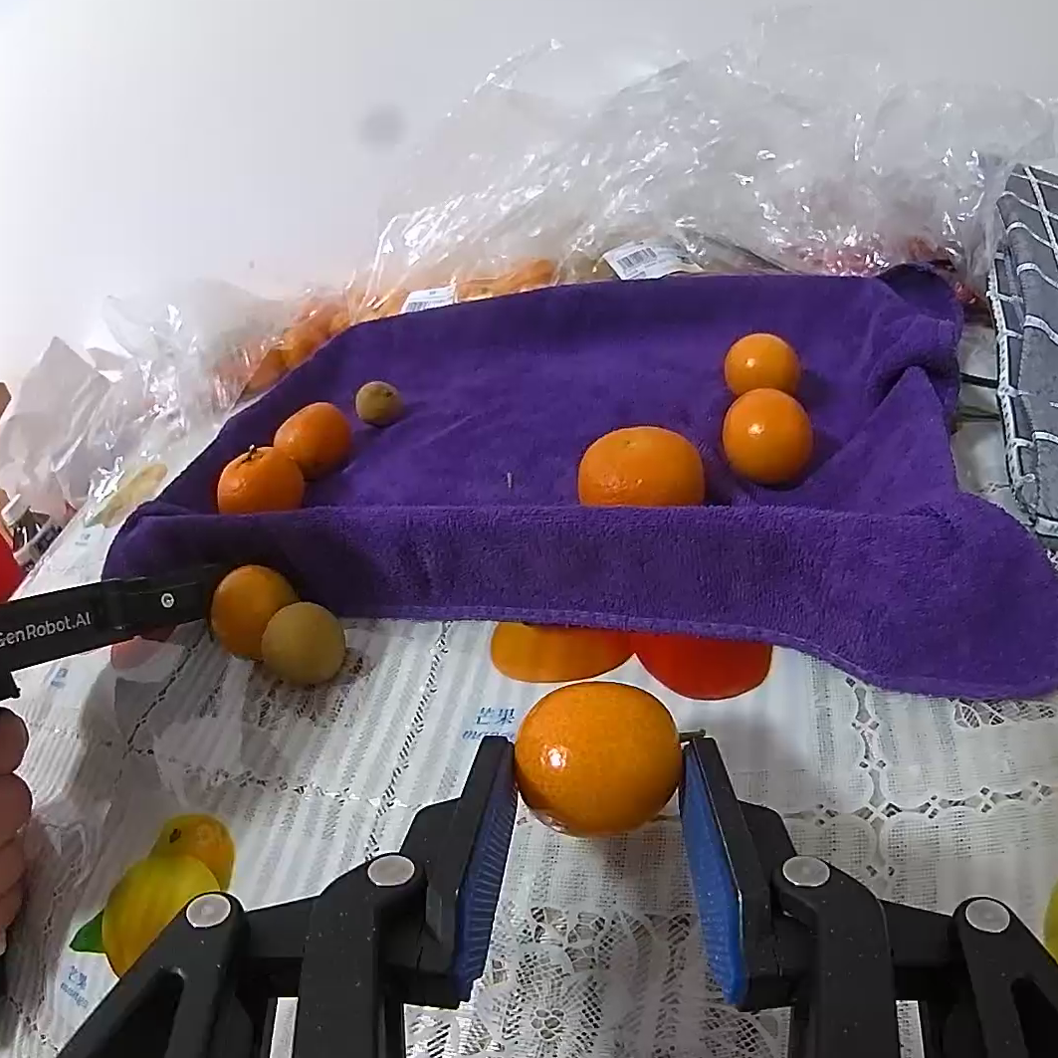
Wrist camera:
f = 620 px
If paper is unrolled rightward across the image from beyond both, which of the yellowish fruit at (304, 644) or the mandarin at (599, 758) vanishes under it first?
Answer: The yellowish fruit.
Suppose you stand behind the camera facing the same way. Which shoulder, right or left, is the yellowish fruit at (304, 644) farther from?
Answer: Right.
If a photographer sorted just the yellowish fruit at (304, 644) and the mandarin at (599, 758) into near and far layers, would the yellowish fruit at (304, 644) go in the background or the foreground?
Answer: The background.
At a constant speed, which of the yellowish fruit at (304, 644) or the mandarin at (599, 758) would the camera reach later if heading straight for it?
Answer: The yellowish fruit.
